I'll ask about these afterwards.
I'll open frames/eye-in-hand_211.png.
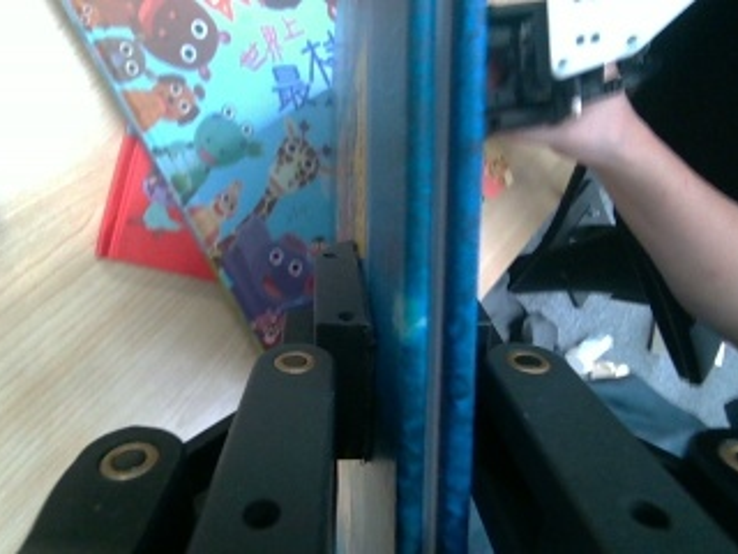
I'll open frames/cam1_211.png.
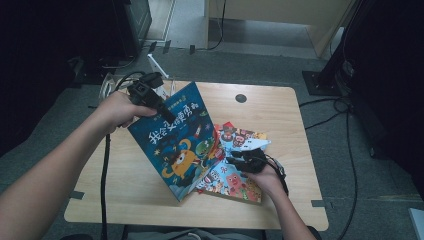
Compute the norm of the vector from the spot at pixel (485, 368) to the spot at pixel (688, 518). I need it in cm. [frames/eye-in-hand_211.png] 3.2 centimetres.
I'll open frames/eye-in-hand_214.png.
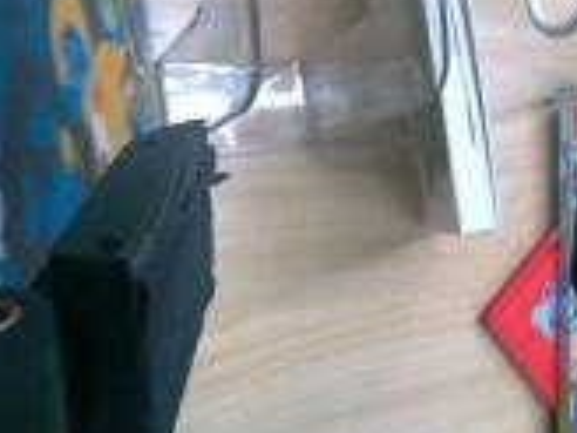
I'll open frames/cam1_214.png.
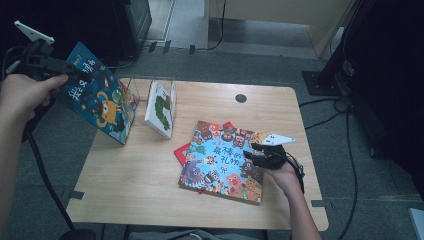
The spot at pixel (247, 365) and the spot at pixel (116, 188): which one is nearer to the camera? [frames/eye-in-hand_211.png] The spot at pixel (116, 188).
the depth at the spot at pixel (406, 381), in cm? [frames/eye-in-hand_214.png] 41.9 centimetres.
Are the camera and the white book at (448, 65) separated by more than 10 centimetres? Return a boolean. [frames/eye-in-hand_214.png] True
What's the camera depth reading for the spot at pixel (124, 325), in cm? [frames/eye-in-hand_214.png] 7.6 centimetres.
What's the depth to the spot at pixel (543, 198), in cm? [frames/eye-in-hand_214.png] 47.0 centimetres.
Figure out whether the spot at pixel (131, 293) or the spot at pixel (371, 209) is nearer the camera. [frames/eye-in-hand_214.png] The spot at pixel (131, 293).
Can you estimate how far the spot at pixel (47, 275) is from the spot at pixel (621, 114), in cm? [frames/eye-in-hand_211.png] 37.3 centimetres.
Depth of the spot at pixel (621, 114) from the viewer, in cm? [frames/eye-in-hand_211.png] 35.0 centimetres.
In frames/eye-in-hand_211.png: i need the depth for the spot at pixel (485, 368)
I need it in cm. 7.9 centimetres.
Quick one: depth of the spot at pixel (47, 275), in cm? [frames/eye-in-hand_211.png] 25.9 centimetres.
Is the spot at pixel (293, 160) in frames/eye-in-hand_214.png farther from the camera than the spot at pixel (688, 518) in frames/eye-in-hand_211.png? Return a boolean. True
